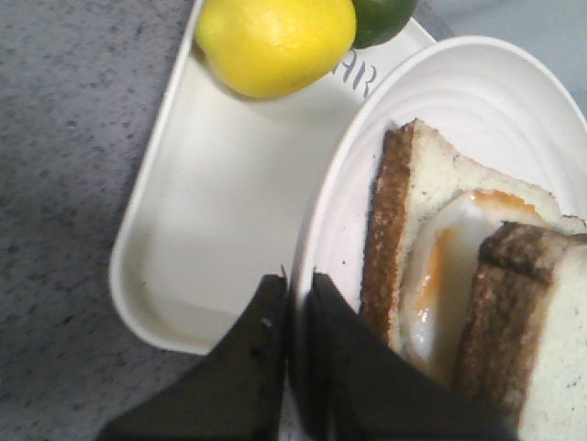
Of the point at x=278, y=103 and the point at x=395, y=245, which is a longer way from the camera?
=> the point at x=278, y=103
What is the depth value of the point at x=468, y=73 (centimeters)? Roughly is fine.
=> 18 centimeters
I'm wondering how far the point at x=109, y=338 is from the point at x=136, y=394. Report lengths in centimeters. Roughly is fine.
=> 3 centimeters
Work out how far the point at x=510, y=322 is from the camera's viewpoint. Report lengths in centimeters. Roughly is fine.
=> 12 centimeters
Is the gap between the camera and the point at x=94, y=257 smaller than 36 centimeters?
=> yes
How far off is the point at x=468, y=73 from the point at x=510, y=322 (centimeters)? Roughly is fine.
=> 10 centimeters
If you stretched a string from the point at x=94, y=257 straight to the point at x=278, y=103, how long would it be (centimeters)? Roughly is fine.
=> 14 centimeters
